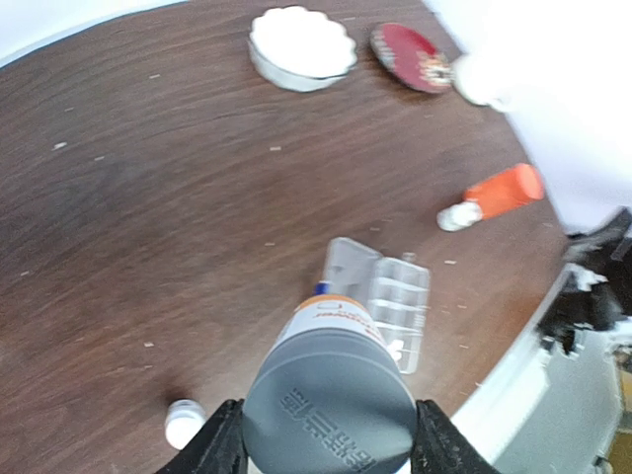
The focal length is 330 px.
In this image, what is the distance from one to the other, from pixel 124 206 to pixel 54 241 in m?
0.085

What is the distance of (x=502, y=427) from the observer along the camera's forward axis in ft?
1.361

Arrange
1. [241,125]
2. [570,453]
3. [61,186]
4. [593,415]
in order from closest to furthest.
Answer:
[61,186]
[241,125]
[570,453]
[593,415]

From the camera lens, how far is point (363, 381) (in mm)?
85

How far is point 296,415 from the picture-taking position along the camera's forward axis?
3.25 inches

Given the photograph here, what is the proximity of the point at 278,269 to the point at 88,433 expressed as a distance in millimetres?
266

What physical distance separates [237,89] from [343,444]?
1.300 feet

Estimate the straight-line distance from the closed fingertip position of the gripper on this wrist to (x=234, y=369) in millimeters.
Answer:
239

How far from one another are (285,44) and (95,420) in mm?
478

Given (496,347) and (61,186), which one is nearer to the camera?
(61,186)

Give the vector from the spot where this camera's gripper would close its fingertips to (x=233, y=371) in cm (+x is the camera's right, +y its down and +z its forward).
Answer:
(-9.1, 7.0, 21.0)

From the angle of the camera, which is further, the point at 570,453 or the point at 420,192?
the point at 570,453

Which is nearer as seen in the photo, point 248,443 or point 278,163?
point 248,443

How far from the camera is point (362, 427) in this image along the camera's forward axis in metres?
0.082

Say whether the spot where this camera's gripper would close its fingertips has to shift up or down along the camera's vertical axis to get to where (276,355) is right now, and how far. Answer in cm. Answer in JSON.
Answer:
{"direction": "up", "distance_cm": 2.1}

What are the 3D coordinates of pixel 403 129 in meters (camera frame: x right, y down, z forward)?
(0.115, -0.170, 0.455)

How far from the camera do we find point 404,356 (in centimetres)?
37.5

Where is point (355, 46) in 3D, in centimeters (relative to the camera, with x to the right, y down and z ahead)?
(5.0, -31.7, 46.2)

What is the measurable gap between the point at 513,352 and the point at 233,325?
1.393 ft

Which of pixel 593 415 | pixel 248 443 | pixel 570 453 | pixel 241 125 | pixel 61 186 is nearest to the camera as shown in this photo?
pixel 248 443

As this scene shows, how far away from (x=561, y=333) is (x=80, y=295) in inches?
28.68

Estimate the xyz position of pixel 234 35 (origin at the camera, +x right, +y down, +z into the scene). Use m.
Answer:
(-0.124, -0.292, 0.384)

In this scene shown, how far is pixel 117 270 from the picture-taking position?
0.919 feet

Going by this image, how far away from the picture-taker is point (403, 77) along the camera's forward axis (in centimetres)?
46.6

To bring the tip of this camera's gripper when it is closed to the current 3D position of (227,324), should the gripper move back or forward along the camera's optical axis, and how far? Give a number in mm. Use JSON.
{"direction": "forward", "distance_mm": 219}

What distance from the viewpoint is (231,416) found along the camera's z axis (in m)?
0.082

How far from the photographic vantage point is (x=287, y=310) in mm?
338
